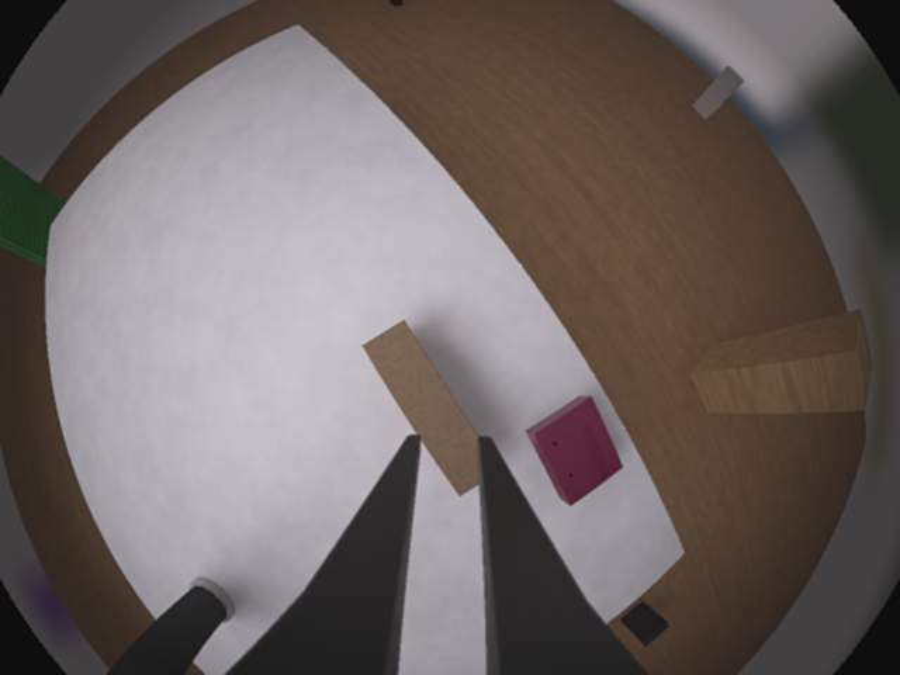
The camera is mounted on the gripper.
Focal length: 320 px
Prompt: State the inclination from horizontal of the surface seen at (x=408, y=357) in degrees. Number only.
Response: 0

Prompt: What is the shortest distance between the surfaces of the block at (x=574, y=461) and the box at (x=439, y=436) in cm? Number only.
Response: 5.6

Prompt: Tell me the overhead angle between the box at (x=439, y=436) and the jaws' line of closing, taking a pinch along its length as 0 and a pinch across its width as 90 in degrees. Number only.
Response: 56

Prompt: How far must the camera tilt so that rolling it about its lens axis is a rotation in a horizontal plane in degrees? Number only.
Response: 10

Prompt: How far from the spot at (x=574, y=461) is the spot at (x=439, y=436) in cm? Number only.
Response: 17.4

